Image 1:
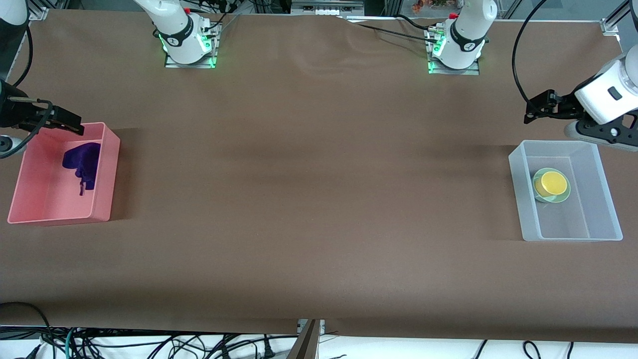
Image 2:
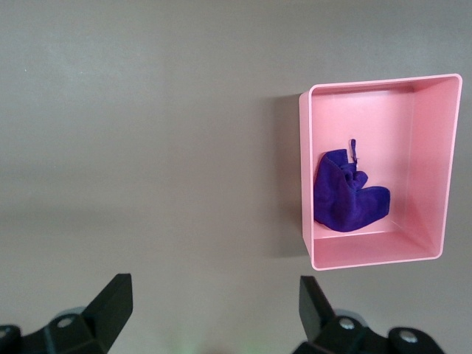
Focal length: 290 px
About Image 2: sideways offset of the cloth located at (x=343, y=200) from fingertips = Right: 8.6 inches
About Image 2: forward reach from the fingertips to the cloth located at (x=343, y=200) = 15.2 inches
